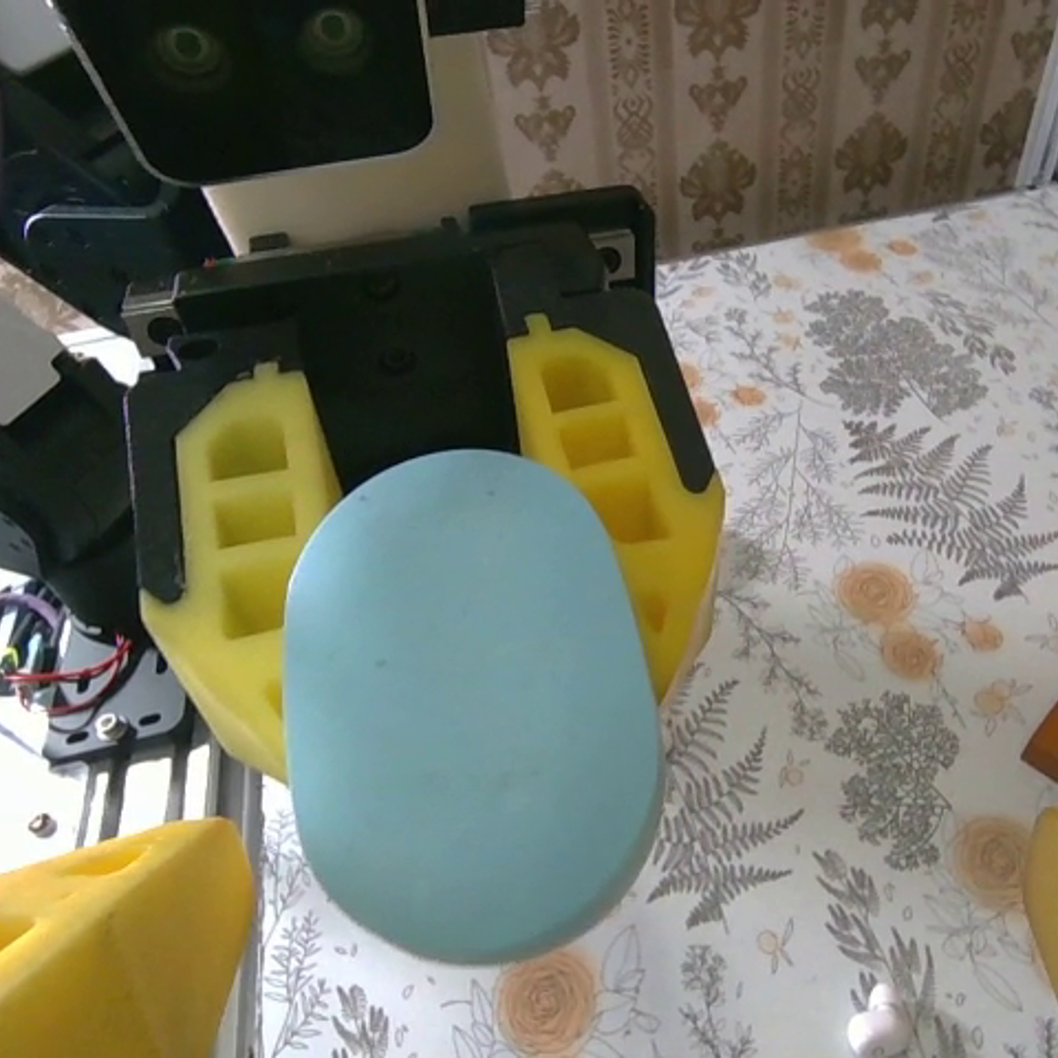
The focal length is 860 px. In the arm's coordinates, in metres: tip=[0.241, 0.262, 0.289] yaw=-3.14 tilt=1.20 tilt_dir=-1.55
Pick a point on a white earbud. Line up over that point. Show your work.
White earbud: pixel (882, 1026)
Going straight down, the gripper lands at: (638, 856)
Gap right in the image ≈ 0.077 m
Gap up in the image ≈ 0.043 m, after correcting for the viewing angle (in raw pixels, the point is below the landing spot)
Image right, in the arm's axes = (cos(yaw), sin(yaw)) = (cos(-3.14), sin(-3.14)) = (-1.000, -0.002)
Image up, in the arm's axes = (-sin(yaw), cos(yaw)) = (0.002, -1.000)
Move = gap right · image right + gap up · image up = 0.077 · (-1.000, -0.002) + 0.043 · (0.002, -1.000) = (-0.077, -0.043) m
Goal = tip + move = (0.241, 0.262) + (-0.077, -0.043) = (0.164, 0.219) m
Distance to move = √((-0.077)² + (-0.043)²) = 0.088 m
Lined up before the move (within 0.02 m)? 0.088 ≥ 0.02, so no
